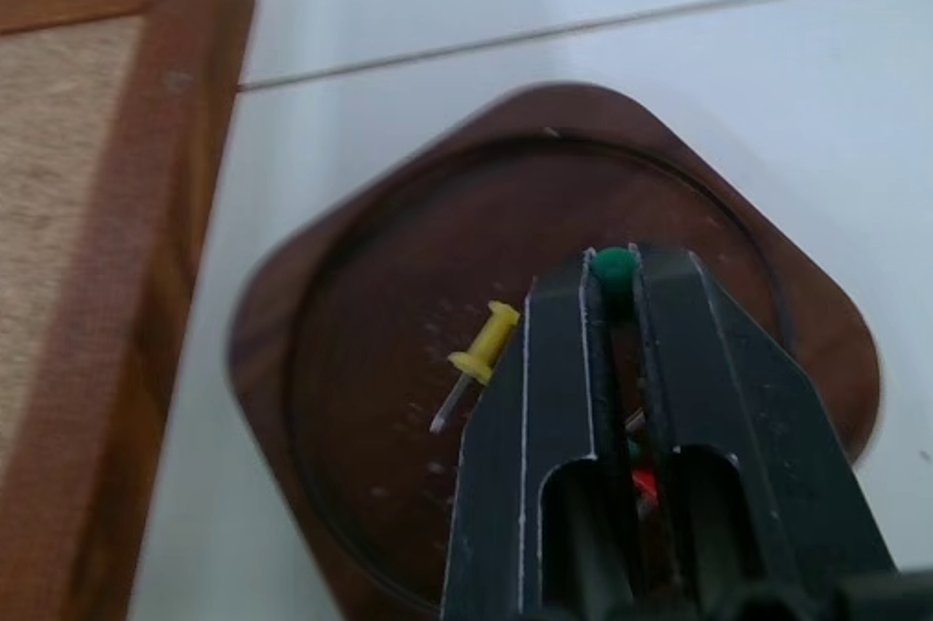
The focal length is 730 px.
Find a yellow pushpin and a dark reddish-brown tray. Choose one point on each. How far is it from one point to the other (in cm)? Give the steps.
Yellow pushpin: pixel (472, 363), depth ≈ 12.6 cm
Dark reddish-brown tray: pixel (354, 314), depth ≈ 13.3 cm
Gap across the image ≈ 2.4 cm
Depth gap = 13.3 − 12.6 = 0.7 cm
Distance = √(gap across the image² + depth gap²) = √(2.4² + 0.7²) = 2.5 cm
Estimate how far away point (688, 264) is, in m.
0.09
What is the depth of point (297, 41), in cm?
17.3
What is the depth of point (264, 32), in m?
0.17
